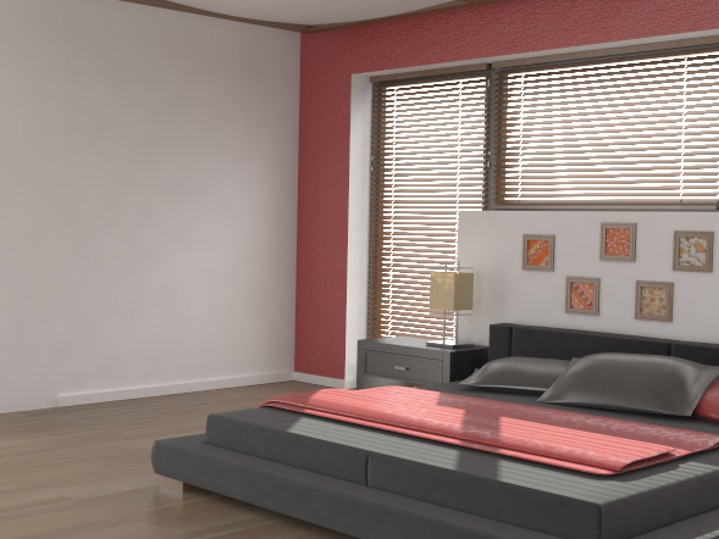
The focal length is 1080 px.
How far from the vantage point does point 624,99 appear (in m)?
6.02

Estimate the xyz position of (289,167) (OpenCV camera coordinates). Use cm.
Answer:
(-49, -71, 751)

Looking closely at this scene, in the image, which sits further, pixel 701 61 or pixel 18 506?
pixel 701 61

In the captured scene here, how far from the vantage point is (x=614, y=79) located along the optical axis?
19.9 ft

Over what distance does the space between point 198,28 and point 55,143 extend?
130 cm

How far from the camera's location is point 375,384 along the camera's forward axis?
650 centimetres

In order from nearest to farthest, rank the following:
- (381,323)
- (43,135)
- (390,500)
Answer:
1. (390,500)
2. (43,135)
3. (381,323)

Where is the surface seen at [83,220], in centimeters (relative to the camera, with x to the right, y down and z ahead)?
(-164, -29, 632)

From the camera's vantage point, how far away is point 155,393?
674 cm

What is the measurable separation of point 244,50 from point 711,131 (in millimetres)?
3034

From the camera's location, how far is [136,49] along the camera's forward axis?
6.54m

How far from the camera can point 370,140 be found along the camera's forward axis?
24.1ft

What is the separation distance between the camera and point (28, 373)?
610 cm

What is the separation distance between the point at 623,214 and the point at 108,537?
10.6 ft

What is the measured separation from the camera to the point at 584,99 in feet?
20.4

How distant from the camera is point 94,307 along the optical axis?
6.41m

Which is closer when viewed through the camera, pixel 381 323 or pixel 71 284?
pixel 71 284

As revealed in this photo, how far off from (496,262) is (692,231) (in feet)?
3.91

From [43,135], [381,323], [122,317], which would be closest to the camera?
[43,135]

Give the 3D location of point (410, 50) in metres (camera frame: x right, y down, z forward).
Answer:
(0.32, -1.37, 6.84)

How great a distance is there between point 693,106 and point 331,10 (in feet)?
6.64

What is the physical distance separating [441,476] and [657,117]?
3.09m
